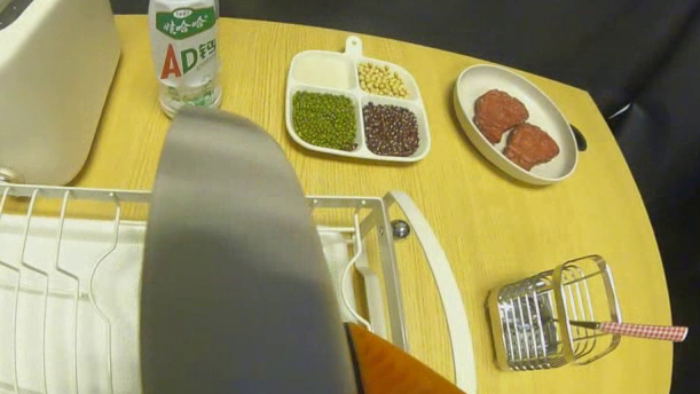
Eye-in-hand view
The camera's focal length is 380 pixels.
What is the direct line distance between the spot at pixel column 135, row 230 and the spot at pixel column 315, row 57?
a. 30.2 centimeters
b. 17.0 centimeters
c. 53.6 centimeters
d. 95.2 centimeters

a

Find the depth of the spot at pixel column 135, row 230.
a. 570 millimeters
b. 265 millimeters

b

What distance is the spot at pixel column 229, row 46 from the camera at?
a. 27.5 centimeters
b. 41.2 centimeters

b

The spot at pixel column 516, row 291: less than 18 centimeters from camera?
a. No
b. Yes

a

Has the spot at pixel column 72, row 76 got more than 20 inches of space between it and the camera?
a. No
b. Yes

a

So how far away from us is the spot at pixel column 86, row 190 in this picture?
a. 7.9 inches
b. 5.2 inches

a

